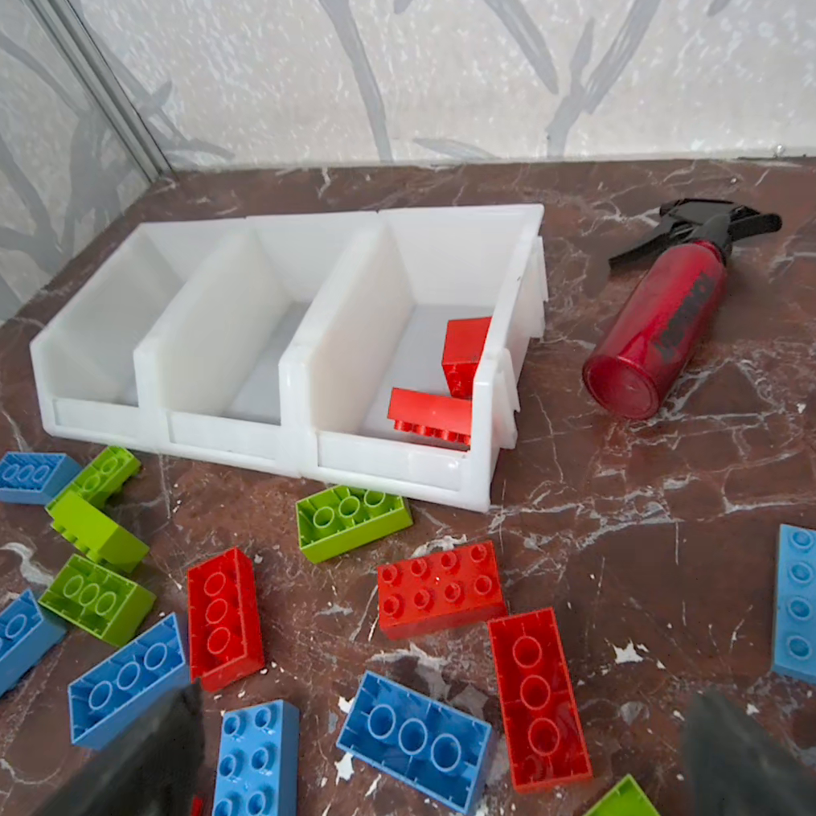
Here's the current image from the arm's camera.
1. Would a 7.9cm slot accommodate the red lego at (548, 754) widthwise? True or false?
true
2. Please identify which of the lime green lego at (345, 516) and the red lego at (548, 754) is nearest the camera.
the red lego
